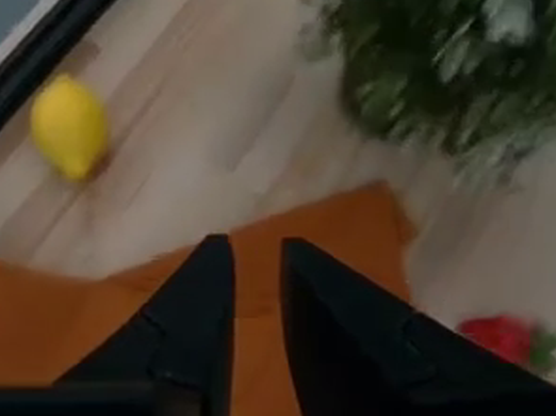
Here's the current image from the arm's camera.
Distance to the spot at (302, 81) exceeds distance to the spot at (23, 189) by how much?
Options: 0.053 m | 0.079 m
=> 0.053 m
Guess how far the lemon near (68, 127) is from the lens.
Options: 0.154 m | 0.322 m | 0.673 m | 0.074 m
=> 0.322 m
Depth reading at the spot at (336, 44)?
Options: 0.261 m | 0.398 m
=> 0.261 m
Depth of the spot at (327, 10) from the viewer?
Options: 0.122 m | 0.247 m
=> 0.247 m
